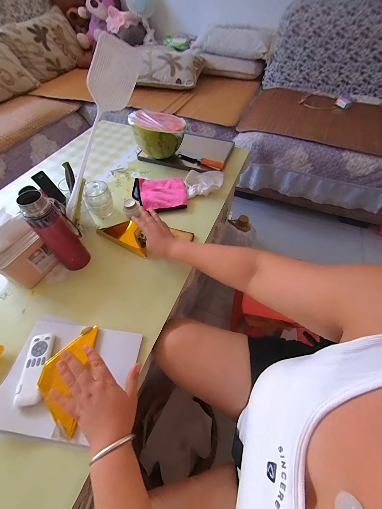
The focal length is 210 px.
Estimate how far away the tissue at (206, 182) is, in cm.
76.1
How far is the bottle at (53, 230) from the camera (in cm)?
49.9
